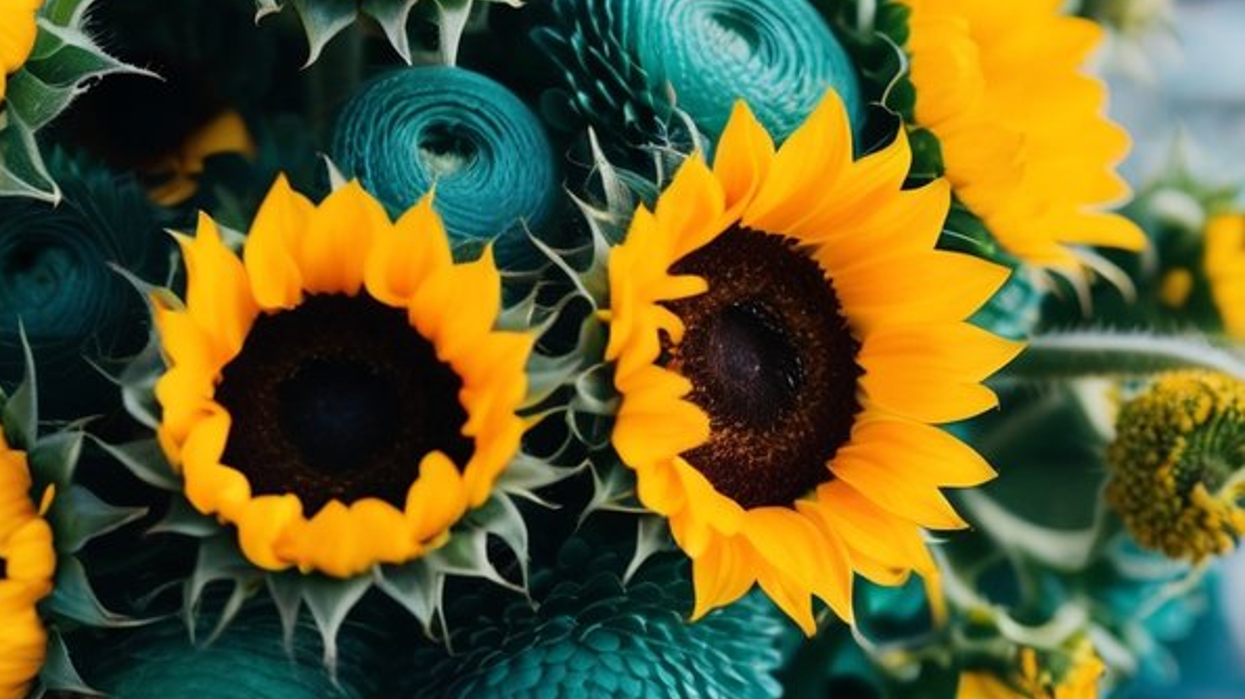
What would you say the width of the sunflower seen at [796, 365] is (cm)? 10.9 cm
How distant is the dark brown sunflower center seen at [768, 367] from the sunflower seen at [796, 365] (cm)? 0.8 cm
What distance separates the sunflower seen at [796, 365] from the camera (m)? 0.917 m
